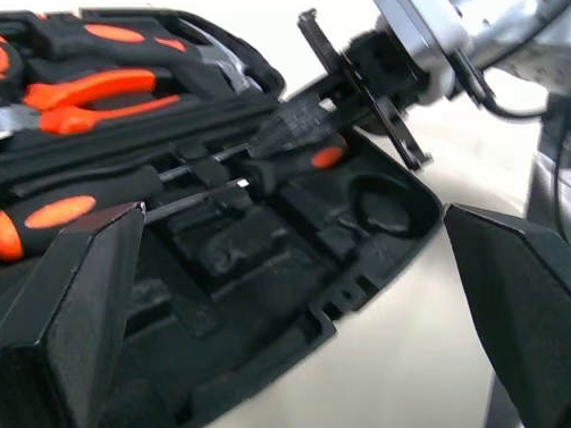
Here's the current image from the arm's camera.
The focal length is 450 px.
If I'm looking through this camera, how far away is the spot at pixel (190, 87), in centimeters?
I'd estimate 29.5 cm.
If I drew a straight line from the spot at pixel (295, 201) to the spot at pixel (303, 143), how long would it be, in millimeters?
Just about 44 mm.
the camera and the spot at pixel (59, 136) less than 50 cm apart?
Yes.
